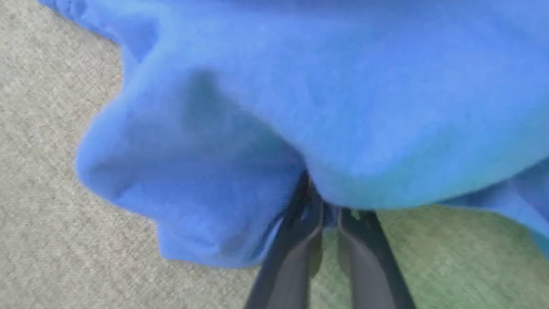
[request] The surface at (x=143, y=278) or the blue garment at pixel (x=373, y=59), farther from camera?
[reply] surface at (x=143, y=278)
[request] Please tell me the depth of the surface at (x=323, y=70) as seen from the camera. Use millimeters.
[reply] 60
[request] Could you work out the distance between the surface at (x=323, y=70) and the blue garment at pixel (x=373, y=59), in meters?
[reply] 0.010
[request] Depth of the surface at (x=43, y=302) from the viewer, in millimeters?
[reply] 117
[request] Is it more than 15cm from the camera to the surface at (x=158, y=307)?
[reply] nope
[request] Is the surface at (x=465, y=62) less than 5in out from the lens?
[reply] yep
